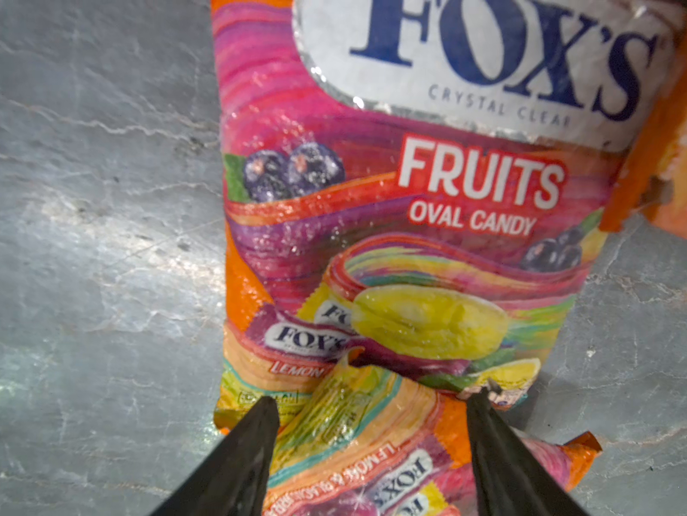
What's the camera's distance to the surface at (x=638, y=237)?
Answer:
118 millimetres
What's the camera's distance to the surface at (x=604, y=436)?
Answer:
170 millimetres
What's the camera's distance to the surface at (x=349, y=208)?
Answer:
71 millimetres
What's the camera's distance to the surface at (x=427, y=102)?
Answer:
62 millimetres
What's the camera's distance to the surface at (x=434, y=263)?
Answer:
77 millimetres
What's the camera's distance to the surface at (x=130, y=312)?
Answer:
108 millimetres
